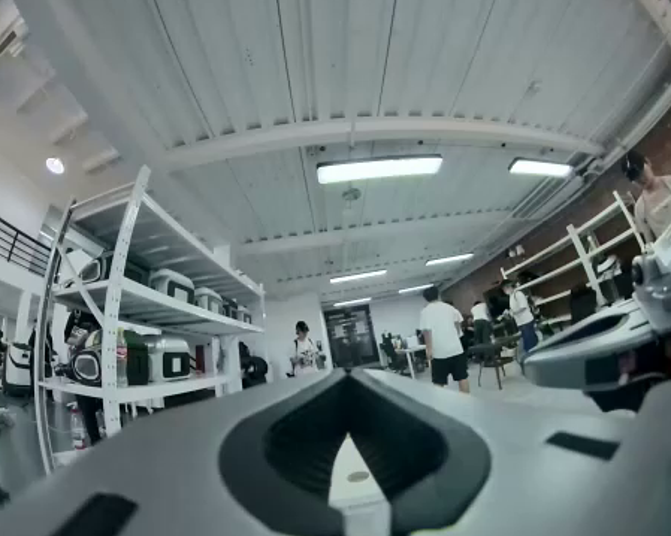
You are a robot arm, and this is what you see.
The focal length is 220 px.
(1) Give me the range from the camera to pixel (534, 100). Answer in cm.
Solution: 146.7
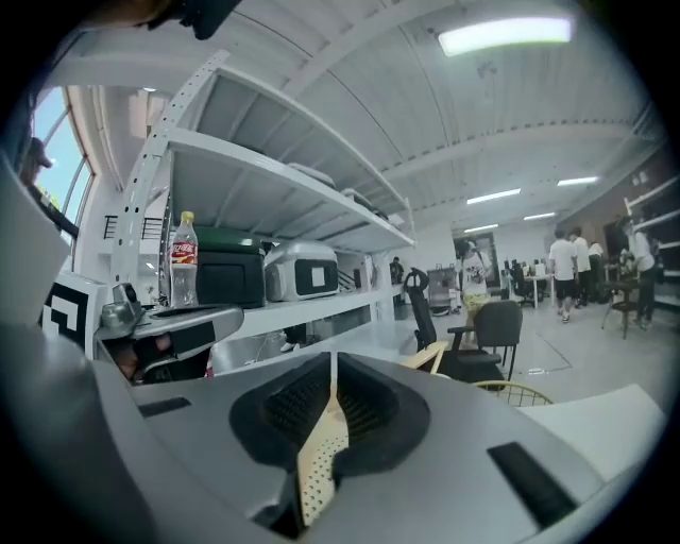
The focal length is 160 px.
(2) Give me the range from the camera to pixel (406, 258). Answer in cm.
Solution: 477.1
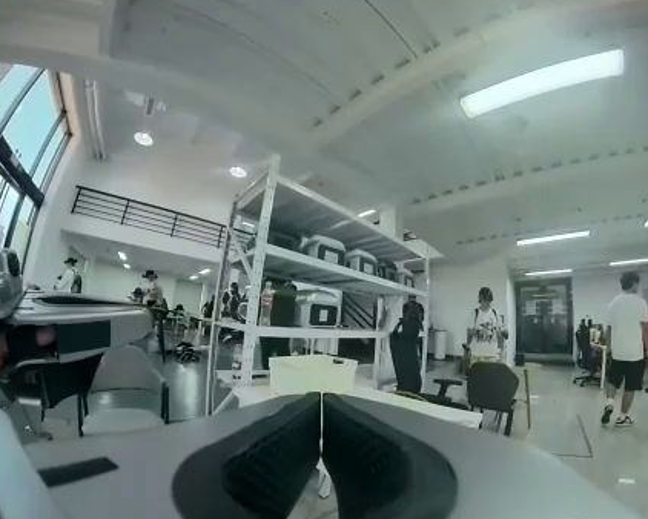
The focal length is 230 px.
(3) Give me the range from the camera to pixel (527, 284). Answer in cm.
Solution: 451.7
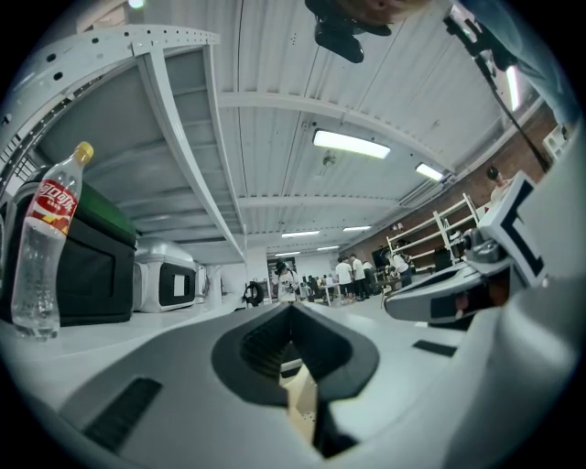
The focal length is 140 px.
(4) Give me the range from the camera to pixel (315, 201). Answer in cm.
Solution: 306.3
